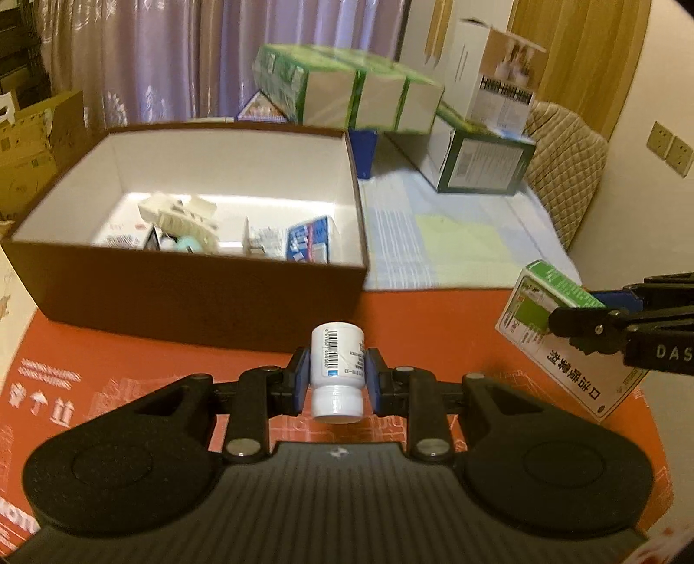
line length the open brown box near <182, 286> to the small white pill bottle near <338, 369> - 5.6 inches
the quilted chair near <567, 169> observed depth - 27.4 inches
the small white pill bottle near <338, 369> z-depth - 5.6 inches
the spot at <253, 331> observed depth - 10.3 inches
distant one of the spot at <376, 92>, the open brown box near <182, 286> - the spot at <376, 92>
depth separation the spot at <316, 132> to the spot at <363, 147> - 4.3 inches
